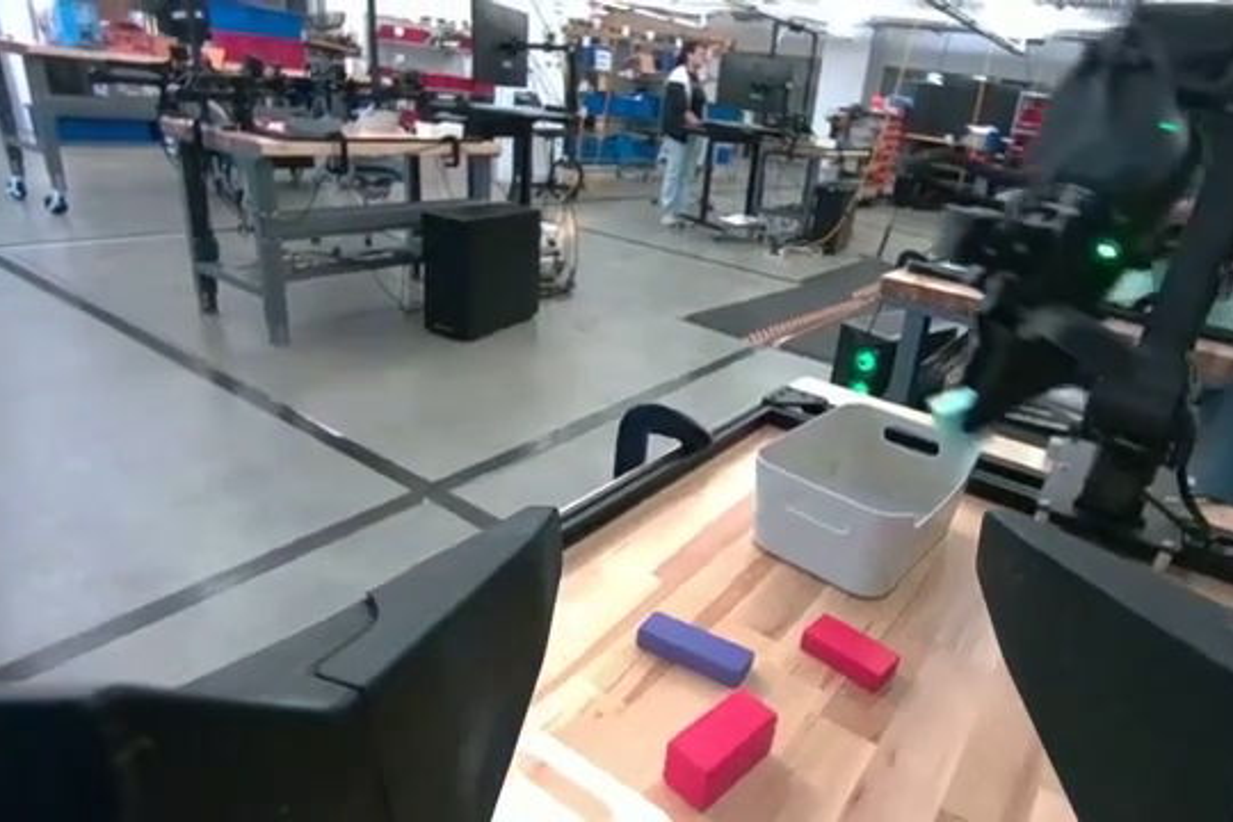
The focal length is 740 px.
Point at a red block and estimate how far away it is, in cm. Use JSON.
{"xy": [720, 745], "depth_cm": 39.4}
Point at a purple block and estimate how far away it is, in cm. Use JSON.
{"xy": [695, 649], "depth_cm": 48.0}
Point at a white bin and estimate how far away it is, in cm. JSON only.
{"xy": [845, 466], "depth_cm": 73.0}
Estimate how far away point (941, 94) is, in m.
4.761
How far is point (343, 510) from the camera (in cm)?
213.7
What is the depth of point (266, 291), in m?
3.111
